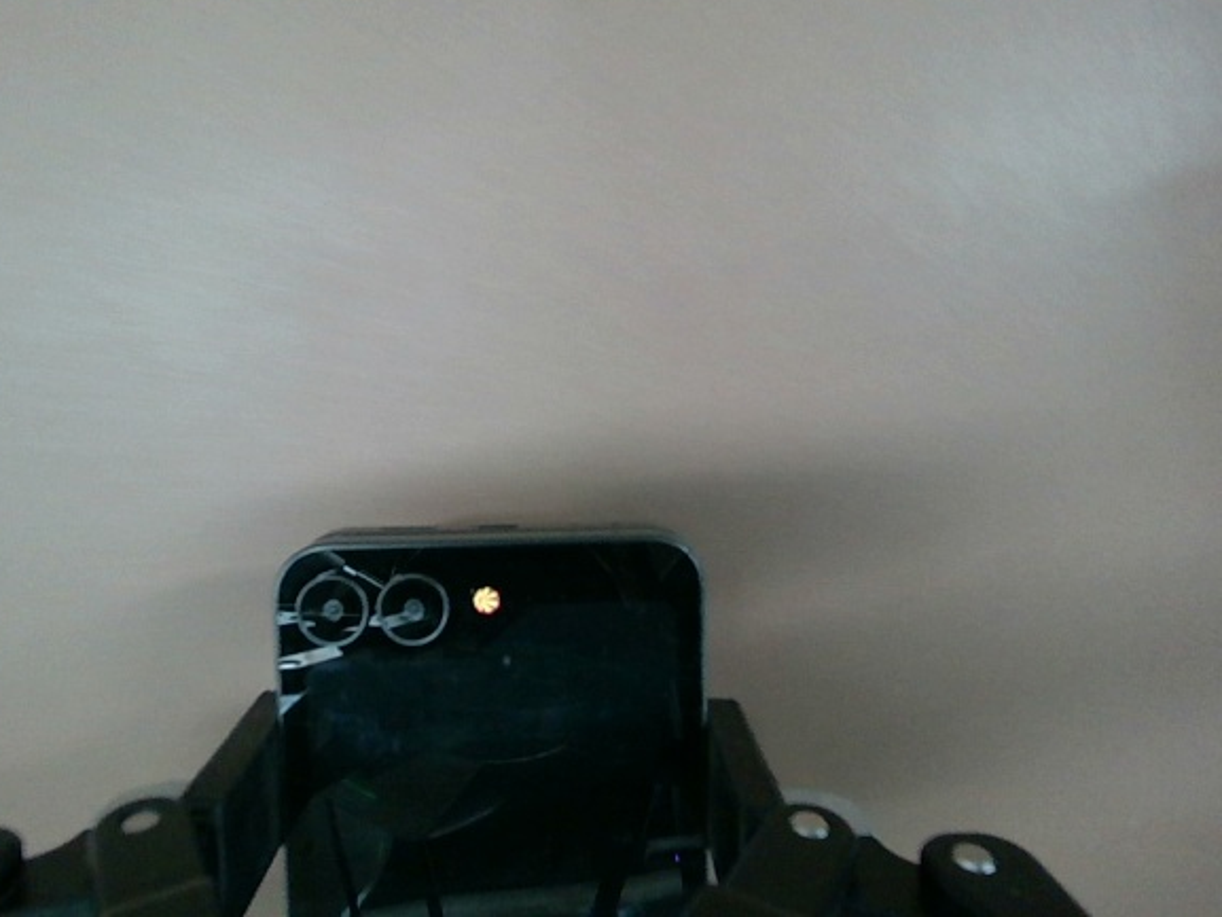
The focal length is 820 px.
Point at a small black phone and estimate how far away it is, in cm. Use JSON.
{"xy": [494, 682], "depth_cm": 13.4}
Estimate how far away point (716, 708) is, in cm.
14.5
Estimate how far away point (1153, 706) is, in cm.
21.6
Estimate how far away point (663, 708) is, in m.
0.137
